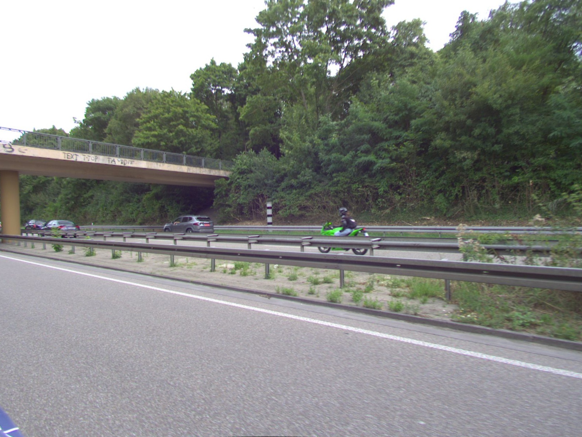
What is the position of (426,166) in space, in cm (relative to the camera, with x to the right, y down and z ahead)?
(852, -316, 2342)

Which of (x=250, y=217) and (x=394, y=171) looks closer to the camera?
(x=394, y=171)

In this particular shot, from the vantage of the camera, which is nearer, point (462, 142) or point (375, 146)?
point (462, 142)

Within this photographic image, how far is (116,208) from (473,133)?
4459cm

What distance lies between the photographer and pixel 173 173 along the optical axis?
33138 millimetres

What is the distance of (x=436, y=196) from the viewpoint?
2260 cm

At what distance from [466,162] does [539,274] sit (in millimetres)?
16730

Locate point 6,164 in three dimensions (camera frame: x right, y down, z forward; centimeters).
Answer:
(-1855, -346, 2261)

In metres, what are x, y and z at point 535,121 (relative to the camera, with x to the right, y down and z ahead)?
(12.94, -5.03, 20.05)

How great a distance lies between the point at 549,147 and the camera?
19.4 metres

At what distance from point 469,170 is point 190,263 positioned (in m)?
17.8

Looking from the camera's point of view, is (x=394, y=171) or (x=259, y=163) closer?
(x=394, y=171)

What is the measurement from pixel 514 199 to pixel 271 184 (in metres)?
18.6

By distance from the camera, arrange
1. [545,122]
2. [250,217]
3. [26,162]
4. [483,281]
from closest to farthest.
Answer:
[483,281]
[545,122]
[26,162]
[250,217]

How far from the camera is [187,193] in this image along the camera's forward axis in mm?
41584

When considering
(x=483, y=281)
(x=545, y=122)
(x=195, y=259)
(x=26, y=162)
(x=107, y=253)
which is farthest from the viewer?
(x=26, y=162)

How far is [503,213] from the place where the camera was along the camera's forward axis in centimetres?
2096

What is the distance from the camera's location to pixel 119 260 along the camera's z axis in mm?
11883

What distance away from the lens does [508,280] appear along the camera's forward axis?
20.0 feet

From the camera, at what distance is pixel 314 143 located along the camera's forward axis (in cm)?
3002

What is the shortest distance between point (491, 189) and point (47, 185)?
8059cm

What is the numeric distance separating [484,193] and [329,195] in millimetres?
10531

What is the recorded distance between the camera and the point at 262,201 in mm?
32344
